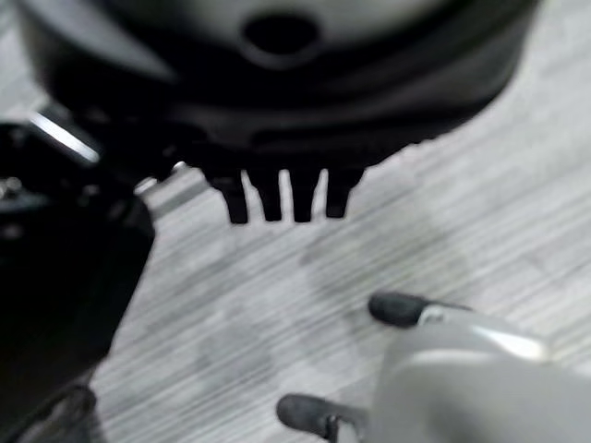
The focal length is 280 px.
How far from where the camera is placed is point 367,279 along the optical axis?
607mm

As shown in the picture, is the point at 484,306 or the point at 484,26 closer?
the point at 484,26

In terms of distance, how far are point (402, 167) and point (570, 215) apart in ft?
1.064

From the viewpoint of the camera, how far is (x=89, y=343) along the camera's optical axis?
0.082m

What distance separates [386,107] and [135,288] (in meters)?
0.098

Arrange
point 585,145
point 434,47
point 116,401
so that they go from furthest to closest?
point 116,401 > point 585,145 > point 434,47

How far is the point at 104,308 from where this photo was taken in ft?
0.281

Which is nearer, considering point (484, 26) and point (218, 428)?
point (484, 26)

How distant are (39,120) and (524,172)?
2.404 feet

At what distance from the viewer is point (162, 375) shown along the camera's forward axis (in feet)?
2.310

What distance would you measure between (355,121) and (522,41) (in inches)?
2.29

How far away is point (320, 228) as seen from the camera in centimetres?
65.2

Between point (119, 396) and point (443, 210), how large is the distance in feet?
2.959

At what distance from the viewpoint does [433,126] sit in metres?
0.079

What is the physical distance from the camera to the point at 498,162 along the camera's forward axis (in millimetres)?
581

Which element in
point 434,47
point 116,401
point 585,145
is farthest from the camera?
point 116,401

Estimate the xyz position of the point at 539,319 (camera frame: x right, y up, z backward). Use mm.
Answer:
(460, -166, -525)

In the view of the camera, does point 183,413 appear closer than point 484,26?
No

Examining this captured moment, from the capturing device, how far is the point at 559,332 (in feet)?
1.685

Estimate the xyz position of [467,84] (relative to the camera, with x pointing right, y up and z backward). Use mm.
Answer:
(45, 38, -72)

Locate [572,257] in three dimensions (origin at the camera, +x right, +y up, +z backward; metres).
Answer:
(0.525, -0.049, -0.524)

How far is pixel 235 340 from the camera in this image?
66.5cm

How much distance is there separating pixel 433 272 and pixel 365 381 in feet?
0.872
